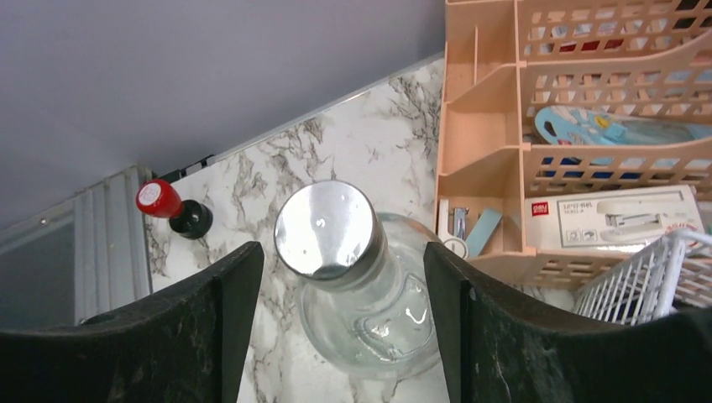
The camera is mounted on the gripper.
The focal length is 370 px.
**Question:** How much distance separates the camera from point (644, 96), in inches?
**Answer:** Looks like 12.3 inches.

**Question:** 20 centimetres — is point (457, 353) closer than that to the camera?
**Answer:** yes

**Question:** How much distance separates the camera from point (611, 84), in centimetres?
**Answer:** Maybe 30.5 centimetres.

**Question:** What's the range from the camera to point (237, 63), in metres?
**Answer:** Close to 0.393 metres.

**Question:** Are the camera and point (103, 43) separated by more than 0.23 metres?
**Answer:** yes

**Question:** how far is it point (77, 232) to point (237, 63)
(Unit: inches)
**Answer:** Roughly 11.3 inches.

